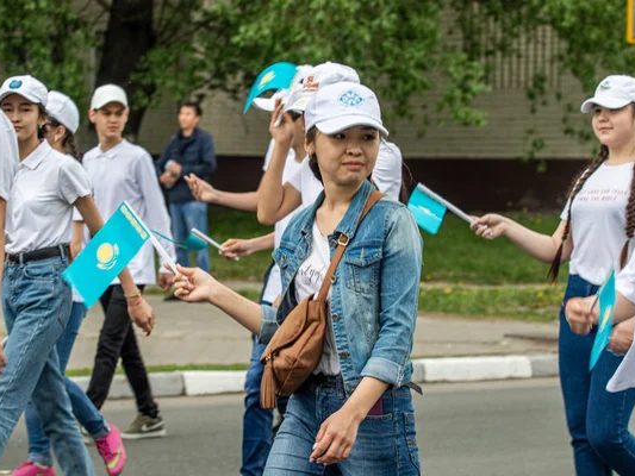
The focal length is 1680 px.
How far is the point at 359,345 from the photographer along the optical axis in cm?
478

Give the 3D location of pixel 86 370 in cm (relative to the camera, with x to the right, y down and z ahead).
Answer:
(-170, 98, 1238)

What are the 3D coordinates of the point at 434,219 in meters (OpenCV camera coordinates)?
(0.52, -0.08, 7.47)

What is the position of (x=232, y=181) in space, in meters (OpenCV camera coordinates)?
(-1.58, -1.06, 31.38)

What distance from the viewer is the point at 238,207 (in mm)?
8922

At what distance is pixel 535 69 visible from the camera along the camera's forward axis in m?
29.8

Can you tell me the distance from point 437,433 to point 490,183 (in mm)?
20021

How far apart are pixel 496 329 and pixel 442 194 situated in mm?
15202

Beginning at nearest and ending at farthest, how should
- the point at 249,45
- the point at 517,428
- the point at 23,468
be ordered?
the point at 23,468 → the point at 517,428 → the point at 249,45

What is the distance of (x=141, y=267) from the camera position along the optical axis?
10.3 metres

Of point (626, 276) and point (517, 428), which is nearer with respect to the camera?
point (626, 276)

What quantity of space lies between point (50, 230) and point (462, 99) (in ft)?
51.6

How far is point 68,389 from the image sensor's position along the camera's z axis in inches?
325

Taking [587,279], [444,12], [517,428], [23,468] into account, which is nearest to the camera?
[587,279]

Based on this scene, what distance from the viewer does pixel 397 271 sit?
478cm

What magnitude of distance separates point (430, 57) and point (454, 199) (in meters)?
7.82

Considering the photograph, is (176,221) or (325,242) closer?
(325,242)

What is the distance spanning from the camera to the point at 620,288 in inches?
212

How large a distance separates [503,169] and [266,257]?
903 cm

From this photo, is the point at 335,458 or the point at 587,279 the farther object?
the point at 587,279

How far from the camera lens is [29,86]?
7.39 metres

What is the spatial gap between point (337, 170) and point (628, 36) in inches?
358

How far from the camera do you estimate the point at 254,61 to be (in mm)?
22576
